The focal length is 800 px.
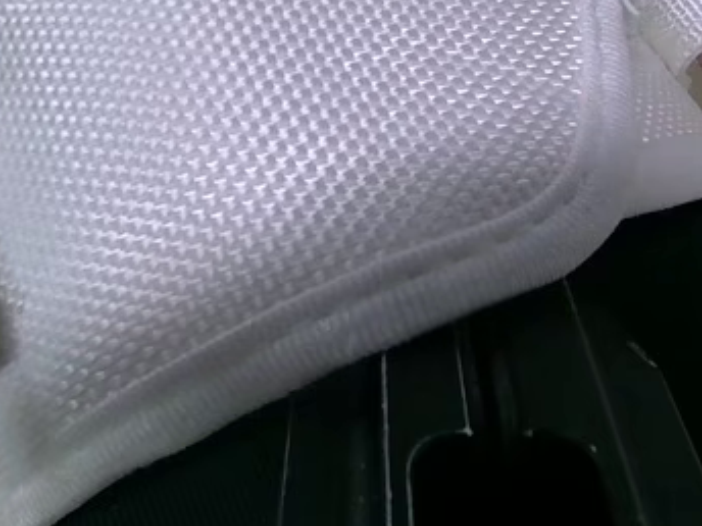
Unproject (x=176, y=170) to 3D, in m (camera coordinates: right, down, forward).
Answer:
(-0.015, -0.008, 0.068)

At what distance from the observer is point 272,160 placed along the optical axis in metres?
0.07

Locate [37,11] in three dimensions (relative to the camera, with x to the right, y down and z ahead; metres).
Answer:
(-0.032, -0.026, 0.080)

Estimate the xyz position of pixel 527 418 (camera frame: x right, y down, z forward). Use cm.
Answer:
(1.4, 1.2, 6.2)

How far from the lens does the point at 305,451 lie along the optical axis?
6.4 centimetres

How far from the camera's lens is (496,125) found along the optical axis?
0.214 feet

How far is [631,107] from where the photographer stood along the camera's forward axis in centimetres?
7.3

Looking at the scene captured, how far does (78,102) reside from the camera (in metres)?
0.07

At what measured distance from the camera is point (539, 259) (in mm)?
65

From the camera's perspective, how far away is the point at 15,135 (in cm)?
7.8

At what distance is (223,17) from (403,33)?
17 millimetres

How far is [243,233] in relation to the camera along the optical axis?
0.211 feet

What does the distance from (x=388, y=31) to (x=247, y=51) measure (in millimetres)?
13

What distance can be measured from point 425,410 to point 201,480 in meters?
0.02

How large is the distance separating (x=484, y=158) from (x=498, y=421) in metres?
0.02

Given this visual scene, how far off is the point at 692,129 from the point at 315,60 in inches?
1.73

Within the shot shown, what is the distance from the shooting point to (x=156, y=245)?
67 mm
